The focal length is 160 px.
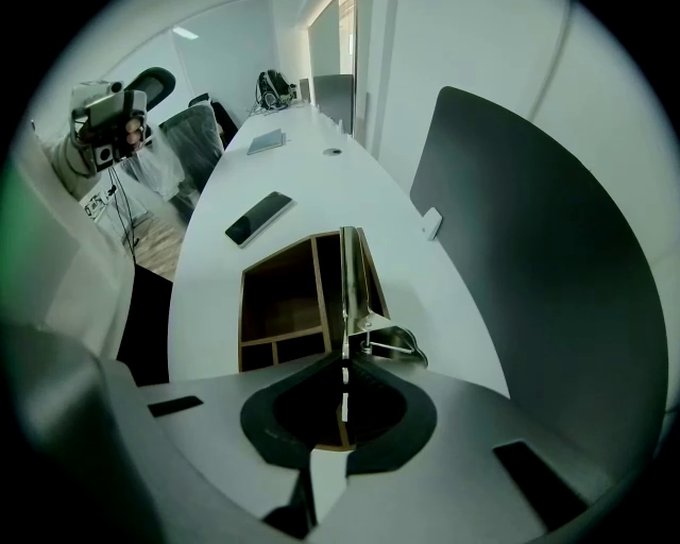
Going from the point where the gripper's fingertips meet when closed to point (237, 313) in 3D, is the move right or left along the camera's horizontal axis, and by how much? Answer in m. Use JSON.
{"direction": "left", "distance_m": 0.173}

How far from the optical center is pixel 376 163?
0.449 metres

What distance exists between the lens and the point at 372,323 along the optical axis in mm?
118

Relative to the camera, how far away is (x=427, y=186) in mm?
270

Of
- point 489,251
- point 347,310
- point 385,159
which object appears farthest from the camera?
point 385,159

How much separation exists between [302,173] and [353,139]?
1.064ft

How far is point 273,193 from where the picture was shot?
37.3 centimetres

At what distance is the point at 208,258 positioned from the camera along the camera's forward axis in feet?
0.986

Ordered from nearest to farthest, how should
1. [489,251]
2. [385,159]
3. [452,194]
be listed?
[489,251], [452,194], [385,159]

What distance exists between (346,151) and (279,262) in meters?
0.521

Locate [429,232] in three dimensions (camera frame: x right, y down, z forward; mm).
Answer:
(180, -80, 295)

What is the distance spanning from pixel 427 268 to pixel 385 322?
0.209m

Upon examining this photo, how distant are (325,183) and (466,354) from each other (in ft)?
1.600

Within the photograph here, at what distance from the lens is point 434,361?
20.6 cm

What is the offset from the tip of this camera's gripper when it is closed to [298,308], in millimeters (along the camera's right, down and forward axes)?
(-59, 4, 133)

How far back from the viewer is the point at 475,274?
0.222m

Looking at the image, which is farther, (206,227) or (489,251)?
(206,227)

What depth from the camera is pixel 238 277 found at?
0.278 m

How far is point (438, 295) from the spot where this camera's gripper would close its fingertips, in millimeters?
229

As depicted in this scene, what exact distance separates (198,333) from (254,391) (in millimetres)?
294

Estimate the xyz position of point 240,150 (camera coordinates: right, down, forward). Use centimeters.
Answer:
(-47.2, -57.3, 57.5)

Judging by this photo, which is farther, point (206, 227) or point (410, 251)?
point (206, 227)

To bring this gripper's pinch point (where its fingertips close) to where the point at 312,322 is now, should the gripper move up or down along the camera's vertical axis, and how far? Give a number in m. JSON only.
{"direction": "down", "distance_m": 0.022}

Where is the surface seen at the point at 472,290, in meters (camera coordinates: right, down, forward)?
(0.232, 0.033, 0.236)

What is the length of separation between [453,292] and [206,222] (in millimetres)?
604

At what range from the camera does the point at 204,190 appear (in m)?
0.436

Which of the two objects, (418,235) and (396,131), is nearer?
(418,235)
